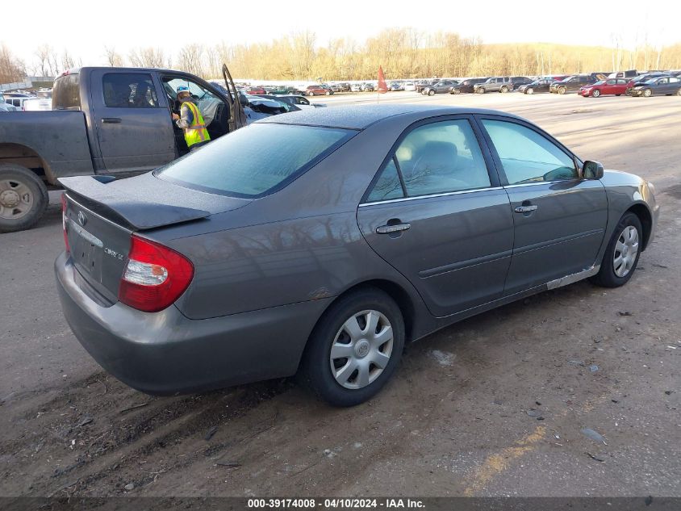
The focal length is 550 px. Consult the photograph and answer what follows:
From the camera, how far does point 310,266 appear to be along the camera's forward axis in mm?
2754

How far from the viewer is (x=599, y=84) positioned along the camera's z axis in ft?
139

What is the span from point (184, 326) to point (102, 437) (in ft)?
3.02

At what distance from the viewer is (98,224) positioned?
9.33 feet

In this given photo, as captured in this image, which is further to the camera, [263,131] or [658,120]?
[658,120]

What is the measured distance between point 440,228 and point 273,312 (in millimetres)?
1192

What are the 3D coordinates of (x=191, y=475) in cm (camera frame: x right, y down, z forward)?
(-70, 104, 260)

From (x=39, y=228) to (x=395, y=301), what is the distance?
20.1 ft

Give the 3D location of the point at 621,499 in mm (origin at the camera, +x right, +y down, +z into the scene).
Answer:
(1232, 1068, 2423)

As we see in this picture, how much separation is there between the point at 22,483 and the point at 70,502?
301 millimetres

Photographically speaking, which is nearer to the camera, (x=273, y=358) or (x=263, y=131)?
(x=273, y=358)

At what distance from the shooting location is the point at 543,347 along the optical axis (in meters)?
3.85

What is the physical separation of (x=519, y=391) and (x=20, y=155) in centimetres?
689

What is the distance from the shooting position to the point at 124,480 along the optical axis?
101 inches

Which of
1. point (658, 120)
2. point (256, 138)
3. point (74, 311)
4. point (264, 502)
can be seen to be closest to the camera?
point (264, 502)

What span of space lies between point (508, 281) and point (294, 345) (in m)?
1.75

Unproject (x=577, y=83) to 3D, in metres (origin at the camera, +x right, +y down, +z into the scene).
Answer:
(21.22, -15.40, 49.55)

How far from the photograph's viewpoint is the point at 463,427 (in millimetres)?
2948

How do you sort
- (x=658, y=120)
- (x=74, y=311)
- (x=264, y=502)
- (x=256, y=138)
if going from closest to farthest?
1. (x=264, y=502)
2. (x=74, y=311)
3. (x=256, y=138)
4. (x=658, y=120)

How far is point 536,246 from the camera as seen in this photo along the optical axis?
3.92m

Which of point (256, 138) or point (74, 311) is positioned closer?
point (74, 311)

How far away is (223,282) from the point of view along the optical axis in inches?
100

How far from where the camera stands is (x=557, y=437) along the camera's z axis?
9.36 feet
